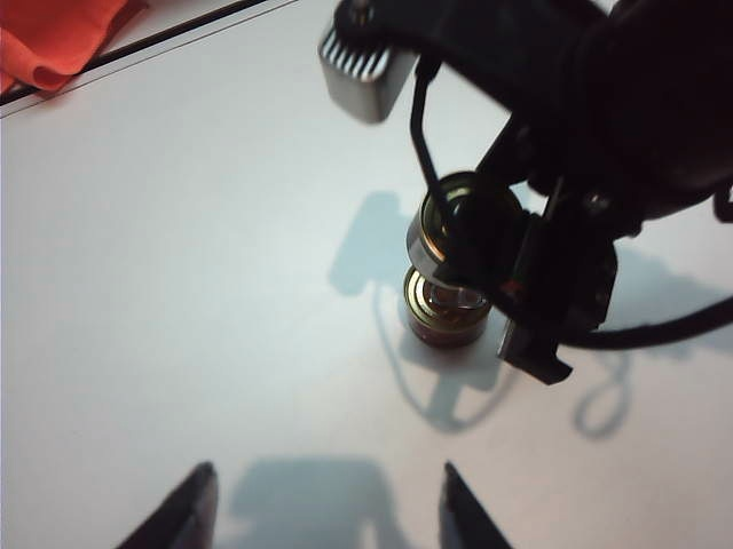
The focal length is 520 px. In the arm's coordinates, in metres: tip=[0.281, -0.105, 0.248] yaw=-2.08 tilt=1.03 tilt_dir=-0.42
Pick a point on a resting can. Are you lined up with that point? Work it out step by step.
Resting can: pixel (441, 311)
Spot straight below the gripper: (415, 542)
Error right in the picture ≈ 0.022 m
Error up in the picture ≈ 0.117 m
Picture right, in the arm's axes = (cos(yaw), sin(yaw)) = (cos(-2.08), sin(-2.08)) = (-0.487, -0.873)
Picture up, in the arm's axes = (-sin(yaw), cos(yaw)) = (0.873, -0.487)
Move = error right × picture right + error up × picture up = 0.022 × (-0.487, -0.873) + 0.117 × (0.873, -0.487) = (0.091, -0.076) m
New position = tip + move = (0.281, -0.105) + (0.091, -0.076) = (0.372, -0.181) m
Length of the move = √(0.091² + (-0.076)²) = 0.119 m
Lined up (within 0.02 m)? 0.119 ≥ 0.02, so no
